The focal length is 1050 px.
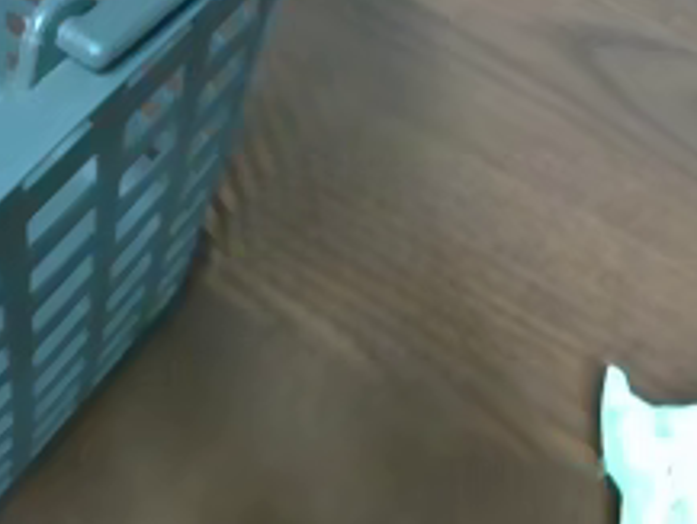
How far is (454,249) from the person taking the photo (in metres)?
0.52

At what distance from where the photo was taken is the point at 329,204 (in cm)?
51.7

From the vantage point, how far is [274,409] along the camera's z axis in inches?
17.85

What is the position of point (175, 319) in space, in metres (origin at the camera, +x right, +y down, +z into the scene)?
(-0.079, 0.026, 0.467)

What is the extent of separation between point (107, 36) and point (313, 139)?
355mm

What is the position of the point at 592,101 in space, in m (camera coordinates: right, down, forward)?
(0.131, -0.086, 0.587)

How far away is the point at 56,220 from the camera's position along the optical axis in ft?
0.80

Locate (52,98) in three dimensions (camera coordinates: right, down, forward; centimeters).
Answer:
(-5.2, -2.9, 18.2)

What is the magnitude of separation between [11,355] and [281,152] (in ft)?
0.88

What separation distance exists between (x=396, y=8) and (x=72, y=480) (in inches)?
12.75

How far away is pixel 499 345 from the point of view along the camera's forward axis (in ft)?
1.62

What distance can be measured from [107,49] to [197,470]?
0.917 feet

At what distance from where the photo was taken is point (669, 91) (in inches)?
23.71

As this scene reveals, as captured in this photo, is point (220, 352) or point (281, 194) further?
point (281, 194)

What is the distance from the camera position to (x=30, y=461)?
38.8 cm

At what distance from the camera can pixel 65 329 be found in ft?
1.02

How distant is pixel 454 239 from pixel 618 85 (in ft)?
0.49

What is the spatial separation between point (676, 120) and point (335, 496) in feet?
0.97

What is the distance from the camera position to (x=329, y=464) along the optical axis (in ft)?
1.46
